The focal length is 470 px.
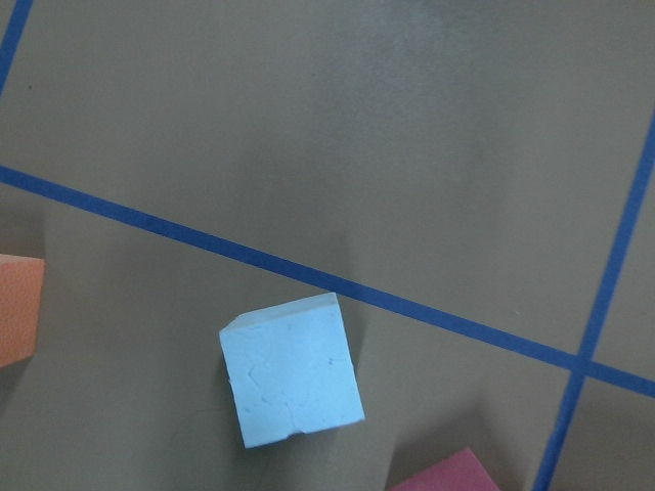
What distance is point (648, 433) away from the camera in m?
0.29

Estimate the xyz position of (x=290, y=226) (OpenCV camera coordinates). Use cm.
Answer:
(-2.3, -1.1, 29.1)

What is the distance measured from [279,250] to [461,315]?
0.12 meters

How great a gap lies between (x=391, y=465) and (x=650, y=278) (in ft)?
0.65

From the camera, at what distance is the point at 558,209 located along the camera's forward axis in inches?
11.49

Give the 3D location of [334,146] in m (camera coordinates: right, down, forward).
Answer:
(0.004, -0.060, 0.291)

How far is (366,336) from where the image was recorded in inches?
11.54

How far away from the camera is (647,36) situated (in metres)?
0.29

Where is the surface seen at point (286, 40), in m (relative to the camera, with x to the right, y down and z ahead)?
(-0.026, -0.125, 0.289)

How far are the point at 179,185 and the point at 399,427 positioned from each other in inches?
7.98

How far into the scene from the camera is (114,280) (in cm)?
29.2

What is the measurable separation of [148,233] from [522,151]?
9.28 inches

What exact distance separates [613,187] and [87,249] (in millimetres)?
327

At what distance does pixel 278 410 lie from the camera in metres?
0.23

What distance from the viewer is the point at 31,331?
0.941 ft

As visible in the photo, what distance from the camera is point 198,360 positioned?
29.3 cm

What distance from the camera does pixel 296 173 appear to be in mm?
291

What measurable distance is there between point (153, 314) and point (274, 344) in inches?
3.96
